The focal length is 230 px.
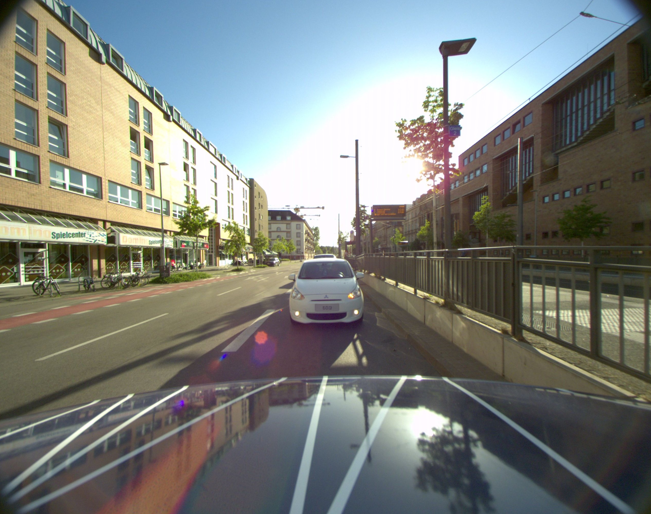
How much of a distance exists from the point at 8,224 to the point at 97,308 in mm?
9865

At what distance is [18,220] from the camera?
13.9 m

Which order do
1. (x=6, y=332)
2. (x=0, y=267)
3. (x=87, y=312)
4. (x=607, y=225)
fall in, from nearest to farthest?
(x=6, y=332) → (x=87, y=312) → (x=0, y=267) → (x=607, y=225)

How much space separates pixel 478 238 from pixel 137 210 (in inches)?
2119

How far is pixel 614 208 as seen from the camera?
2175 cm

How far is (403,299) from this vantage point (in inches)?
223

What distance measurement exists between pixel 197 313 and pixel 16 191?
15555mm

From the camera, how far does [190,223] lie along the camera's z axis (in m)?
21.3

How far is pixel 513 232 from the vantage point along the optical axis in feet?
106

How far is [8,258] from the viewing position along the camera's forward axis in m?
13.5

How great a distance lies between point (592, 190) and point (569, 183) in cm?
212

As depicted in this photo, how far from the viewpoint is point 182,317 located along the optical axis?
6.92 metres

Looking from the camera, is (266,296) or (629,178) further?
(629,178)

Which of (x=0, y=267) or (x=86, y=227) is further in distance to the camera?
(x=86, y=227)

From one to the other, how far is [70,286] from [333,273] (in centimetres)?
1884

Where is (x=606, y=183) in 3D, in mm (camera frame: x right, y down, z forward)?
(28473, -7404, 23599)

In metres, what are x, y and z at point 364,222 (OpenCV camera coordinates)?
(3.34, -2.96, 20.02)

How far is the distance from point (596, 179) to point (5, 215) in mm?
46115

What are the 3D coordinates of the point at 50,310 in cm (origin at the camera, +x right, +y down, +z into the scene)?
(-1031, 200, 874)

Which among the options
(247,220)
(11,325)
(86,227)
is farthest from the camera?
(247,220)

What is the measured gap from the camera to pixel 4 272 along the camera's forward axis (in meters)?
13.3

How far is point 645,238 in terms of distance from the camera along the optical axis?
64.4 ft

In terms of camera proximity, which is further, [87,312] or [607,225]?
[607,225]
